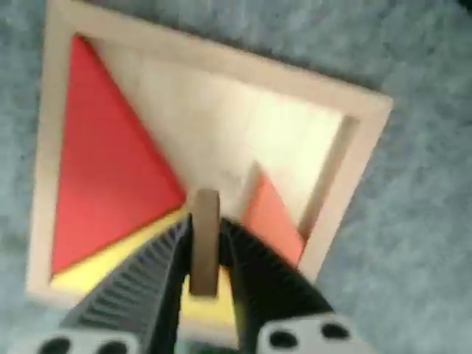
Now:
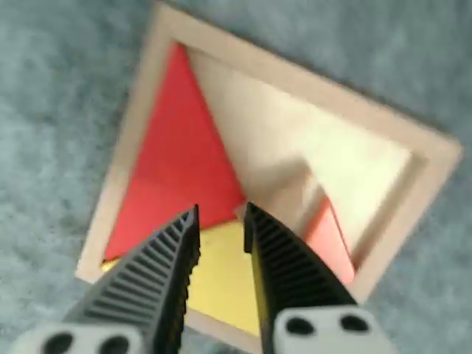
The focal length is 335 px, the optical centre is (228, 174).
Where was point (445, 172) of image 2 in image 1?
[377, 129]
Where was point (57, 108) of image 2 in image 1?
out of view
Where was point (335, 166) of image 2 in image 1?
[270, 139]
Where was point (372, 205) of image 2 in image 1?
[314, 173]
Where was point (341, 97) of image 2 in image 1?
[258, 68]
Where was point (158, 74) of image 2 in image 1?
[64, 71]
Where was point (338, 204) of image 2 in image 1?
[277, 179]
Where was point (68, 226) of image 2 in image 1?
[11, 243]
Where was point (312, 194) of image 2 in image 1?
[249, 172]
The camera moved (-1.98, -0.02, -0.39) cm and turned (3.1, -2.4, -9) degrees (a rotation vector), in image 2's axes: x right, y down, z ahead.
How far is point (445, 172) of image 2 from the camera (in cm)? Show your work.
Match in image 1: (377, 129)
Lens distortion: small
With the camera's turn undone = (377, 129) rotated by (-3.1, 2.4, 9) degrees = (397, 172)
Shift in x = 397 - 445 = -48 px
Pixels from centre = 397 - 228 = 169 px
Depth = (focal length * move right - pixels from centre * move ahead) / shift = (335 * (-1.98) - 169 * (-0.39)) / (-48) = (-663.3 - (-65.91)) / (-48) = -597.39 / (-48) = 12.4 cm
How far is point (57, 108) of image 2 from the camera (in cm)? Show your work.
Match in image 1: out of view, so can't triangulate
Depth ~ 13.4 cm
